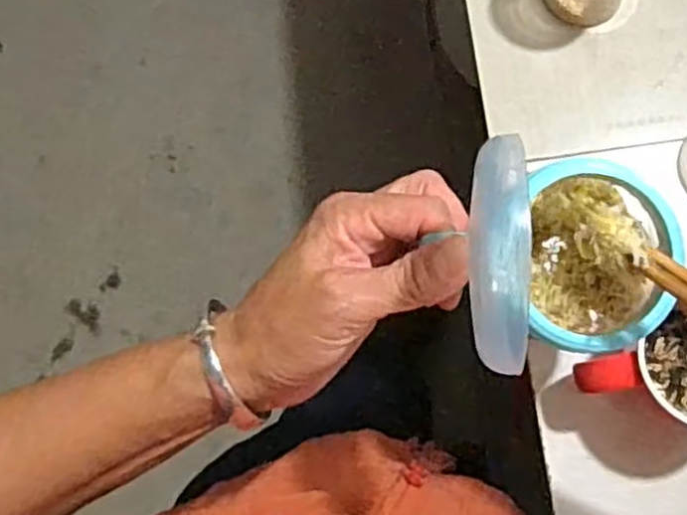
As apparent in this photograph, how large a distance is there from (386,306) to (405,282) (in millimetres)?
11

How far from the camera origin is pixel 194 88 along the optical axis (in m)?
1.34

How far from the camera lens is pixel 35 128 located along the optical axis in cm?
139.6

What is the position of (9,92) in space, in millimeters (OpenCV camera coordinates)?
(-570, -302, 1418)

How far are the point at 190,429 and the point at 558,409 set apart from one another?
224mm

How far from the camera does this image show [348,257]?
302mm

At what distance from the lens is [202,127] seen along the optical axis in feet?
4.39

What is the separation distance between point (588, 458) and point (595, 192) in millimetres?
181

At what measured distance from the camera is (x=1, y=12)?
1481 millimetres

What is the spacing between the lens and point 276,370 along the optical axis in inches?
11.56

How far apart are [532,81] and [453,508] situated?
0.888 feet

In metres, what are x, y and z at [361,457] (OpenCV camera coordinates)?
(0.015, 0.113, 0.446)

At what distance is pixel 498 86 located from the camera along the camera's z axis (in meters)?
0.48

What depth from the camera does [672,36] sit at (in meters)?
0.46

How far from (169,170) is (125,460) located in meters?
1.07

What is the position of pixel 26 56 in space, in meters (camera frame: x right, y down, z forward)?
(-0.557, -0.377, 1.445)

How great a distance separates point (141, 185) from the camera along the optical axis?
1.35 m
